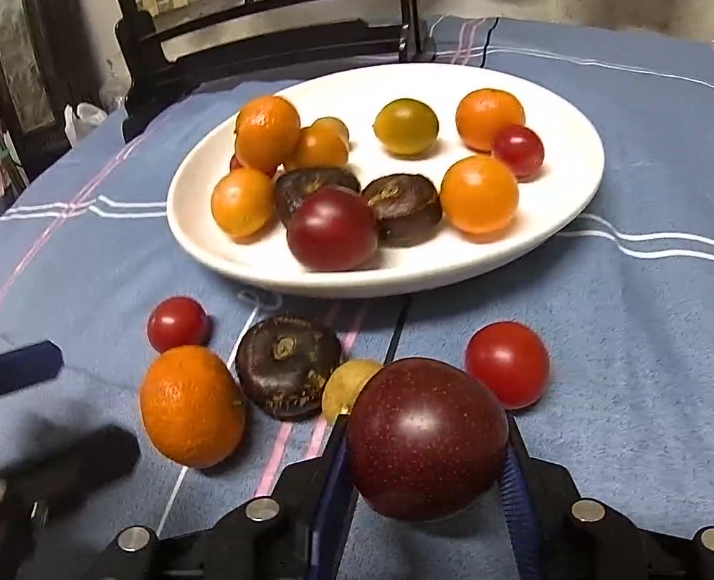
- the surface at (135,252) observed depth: 28 centimetres.
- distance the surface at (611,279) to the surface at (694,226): 8 centimetres.
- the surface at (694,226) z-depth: 19 centimetres.
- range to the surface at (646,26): 74 centimetres.
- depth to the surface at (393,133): 26 centimetres.
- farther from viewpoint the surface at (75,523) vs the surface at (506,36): The surface at (506,36).
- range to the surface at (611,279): 18 centimetres.
